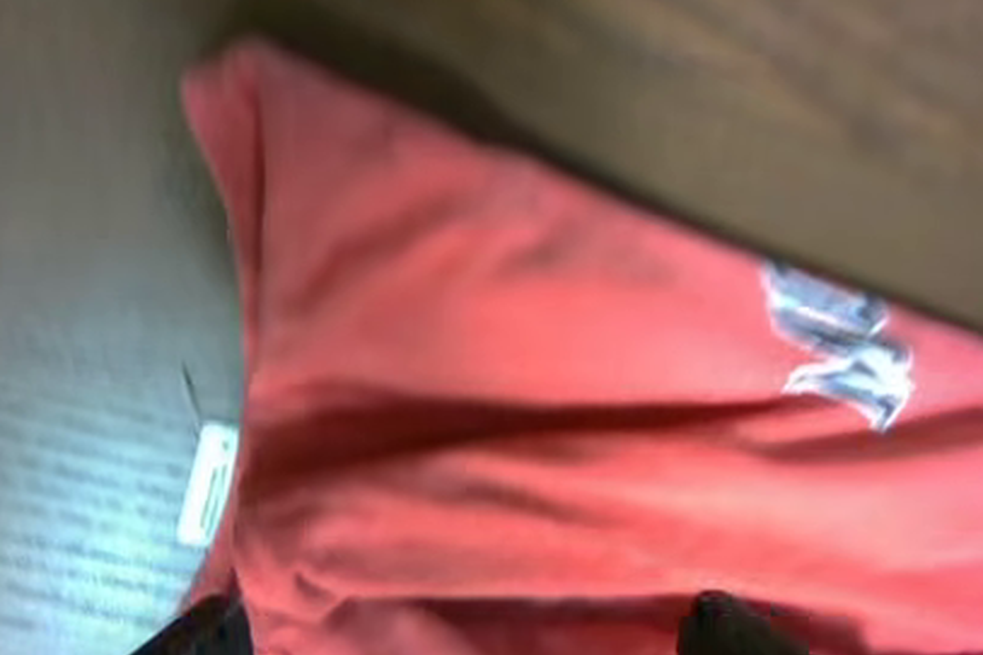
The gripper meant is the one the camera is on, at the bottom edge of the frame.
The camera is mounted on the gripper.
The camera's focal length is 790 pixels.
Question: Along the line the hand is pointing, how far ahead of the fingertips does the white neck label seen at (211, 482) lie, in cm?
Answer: 9.8 cm.

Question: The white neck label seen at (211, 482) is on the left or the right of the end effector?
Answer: Left.

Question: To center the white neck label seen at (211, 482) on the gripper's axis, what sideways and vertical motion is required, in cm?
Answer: Left 6.6 cm and down 4.7 cm.

